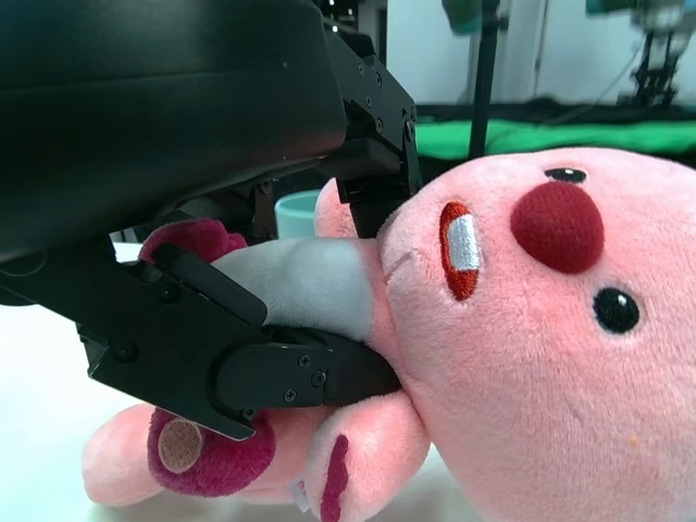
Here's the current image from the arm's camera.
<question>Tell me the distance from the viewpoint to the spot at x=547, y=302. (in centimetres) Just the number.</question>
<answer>9.4</answer>
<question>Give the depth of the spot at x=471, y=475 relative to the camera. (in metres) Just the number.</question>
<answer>0.110</answer>
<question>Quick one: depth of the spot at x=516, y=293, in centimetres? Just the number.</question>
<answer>9.7</answer>
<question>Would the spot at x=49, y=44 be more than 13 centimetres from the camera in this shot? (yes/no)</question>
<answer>No.</answer>
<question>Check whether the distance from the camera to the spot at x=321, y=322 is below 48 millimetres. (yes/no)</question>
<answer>No.</answer>
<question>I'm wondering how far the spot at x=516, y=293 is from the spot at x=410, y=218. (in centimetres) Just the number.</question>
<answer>3.2</answer>
